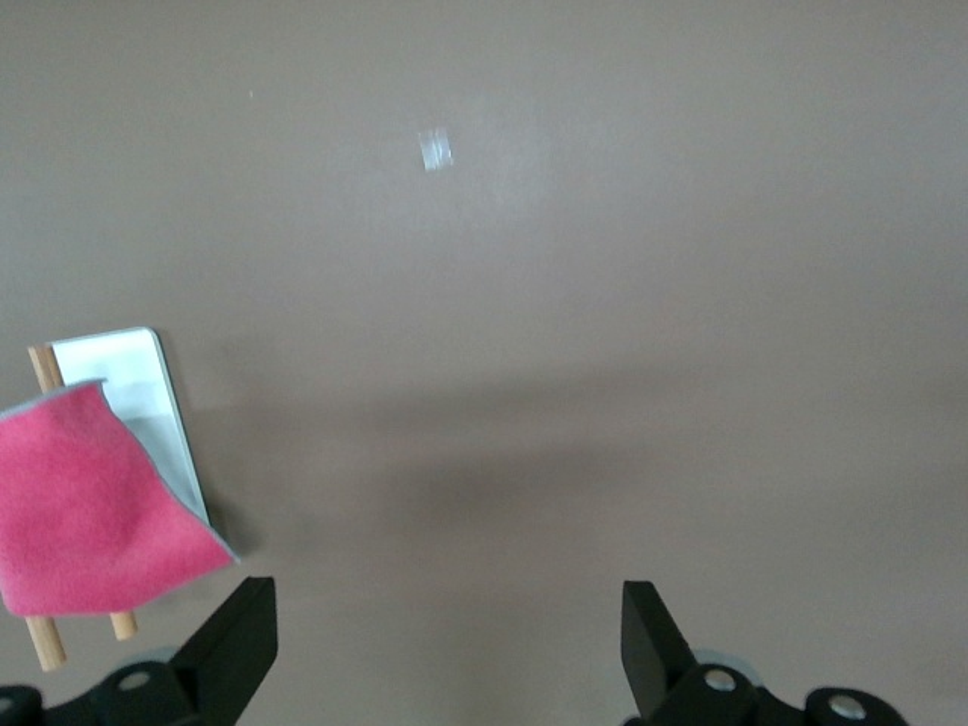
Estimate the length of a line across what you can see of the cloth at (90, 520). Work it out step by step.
True size ~ 18.0 cm
Opposite edges: (34, 400), (132, 608)
Size in the image = sqrt((132 - 34)**2 + (608 - 400)**2) = 230 px
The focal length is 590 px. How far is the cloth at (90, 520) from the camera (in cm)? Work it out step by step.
Distance = focal length * true size / size in the image = 590 * 18.0 / 230 = 46.2 cm
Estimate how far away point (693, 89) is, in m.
0.490
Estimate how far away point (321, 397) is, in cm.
54.1
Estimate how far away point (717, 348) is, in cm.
52.9
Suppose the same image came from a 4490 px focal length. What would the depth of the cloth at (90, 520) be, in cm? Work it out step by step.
Distance = focal length * true size / size in the image = 4490 * 18.0 / 230 = 351.4 cm
